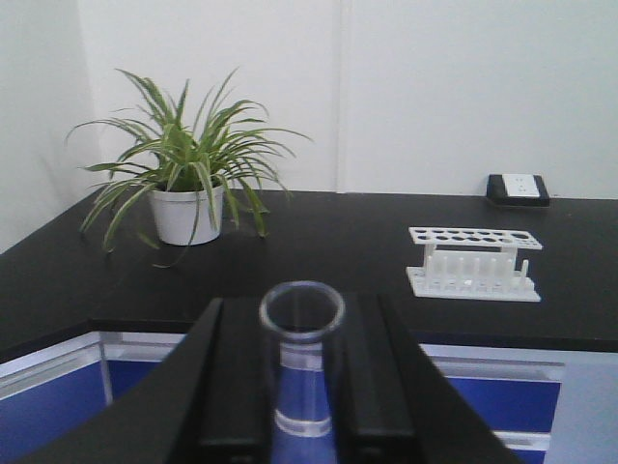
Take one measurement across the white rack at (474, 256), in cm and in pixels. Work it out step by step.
Real size: about 13.0 cm
Edge pixels: (472, 299), (476, 228)
Apparent size = sqrt((476 - 472)^2 + (299 - 228)^2) = 71 px
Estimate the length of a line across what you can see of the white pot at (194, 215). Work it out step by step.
Real size: about 14.4 cm
Edge pixels: (154, 219), (221, 214)
Apparent size = sqrt((221 - 154)^2 + (219 - 214)^2) = 67 px
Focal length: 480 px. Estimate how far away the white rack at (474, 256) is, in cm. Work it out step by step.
Distance = focal length * real size / apparent size = 480 * 13.0 / 71 = 87.9 cm
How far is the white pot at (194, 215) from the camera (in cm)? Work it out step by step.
Distance = focal length * real size / apparent size = 480 * 14.4 / 67 = 103.2 cm
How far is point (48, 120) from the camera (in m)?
1.157
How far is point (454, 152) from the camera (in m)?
1.384
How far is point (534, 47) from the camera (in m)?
1.281
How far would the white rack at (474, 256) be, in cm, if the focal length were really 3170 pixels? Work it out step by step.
Distance = focal length * real size / apparent size = 3170 * 13.0 / 71 = 580.4 cm
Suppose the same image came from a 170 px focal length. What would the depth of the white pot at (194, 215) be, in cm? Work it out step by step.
Distance = focal length * real size / apparent size = 170 * 14.4 / 67 = 36.5 cm
